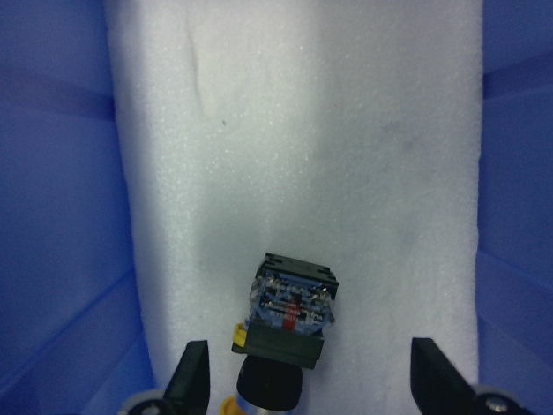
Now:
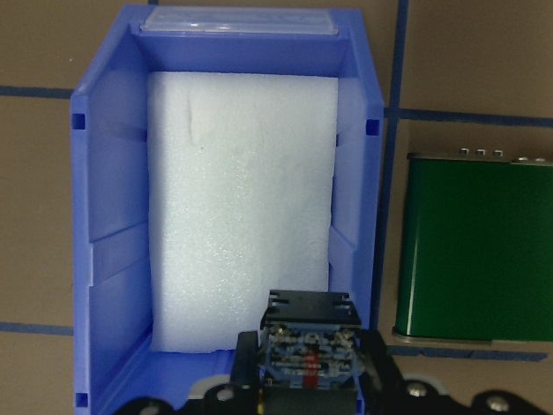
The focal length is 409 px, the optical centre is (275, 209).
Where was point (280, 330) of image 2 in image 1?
moved
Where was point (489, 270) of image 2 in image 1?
out of view
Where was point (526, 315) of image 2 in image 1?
out of view
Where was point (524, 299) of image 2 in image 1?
out of view
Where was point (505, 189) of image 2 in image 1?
out of view
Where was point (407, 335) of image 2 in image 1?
out of view
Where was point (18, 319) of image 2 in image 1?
out of view
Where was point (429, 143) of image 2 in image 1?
out of view
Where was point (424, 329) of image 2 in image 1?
out of view
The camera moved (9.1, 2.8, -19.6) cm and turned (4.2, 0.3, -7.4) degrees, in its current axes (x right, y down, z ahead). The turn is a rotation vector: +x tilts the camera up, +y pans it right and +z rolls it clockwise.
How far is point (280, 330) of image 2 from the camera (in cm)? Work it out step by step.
Same point in image 1: it moved, so can't triangulate
Depth by eye ≈ 15.0 cm
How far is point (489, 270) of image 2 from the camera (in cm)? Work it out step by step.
Same point in image 1: out of view, so can't triangulate
Depth by eye ≈ 35.7 cm
